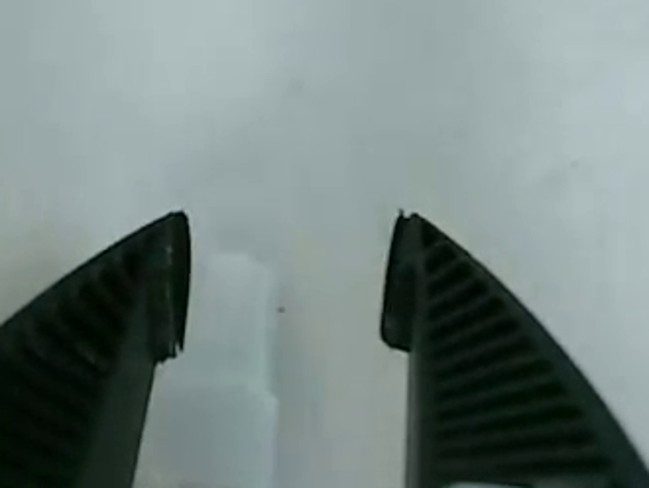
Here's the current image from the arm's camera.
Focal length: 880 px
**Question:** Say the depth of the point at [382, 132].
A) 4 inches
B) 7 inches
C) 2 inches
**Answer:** B) 7 inches

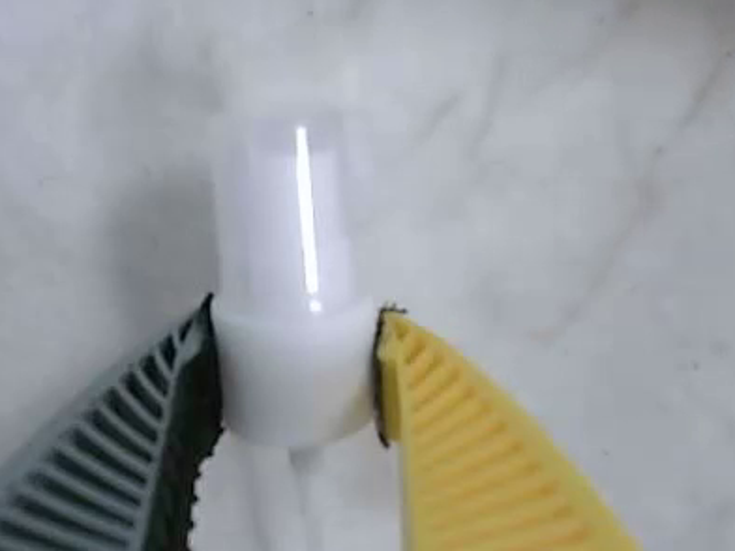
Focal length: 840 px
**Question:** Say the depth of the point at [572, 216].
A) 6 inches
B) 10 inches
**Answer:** A) 6 inches

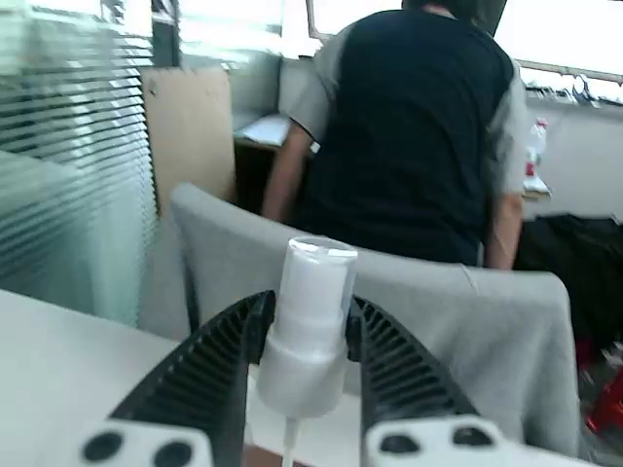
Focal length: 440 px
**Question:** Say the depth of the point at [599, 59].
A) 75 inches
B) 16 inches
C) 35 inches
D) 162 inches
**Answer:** A) 75 inches

